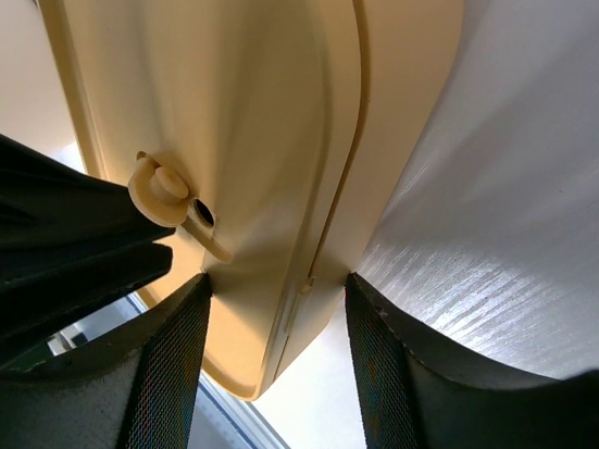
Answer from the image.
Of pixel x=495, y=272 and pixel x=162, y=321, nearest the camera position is pixel x=162, y=321.
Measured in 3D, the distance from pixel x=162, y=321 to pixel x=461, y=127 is 8.6 centimeters.
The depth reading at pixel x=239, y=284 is 12.6 centimeters.
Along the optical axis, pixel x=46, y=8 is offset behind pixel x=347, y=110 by 4.7 centimeters.
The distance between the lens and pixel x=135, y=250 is 12.9 centimeters.
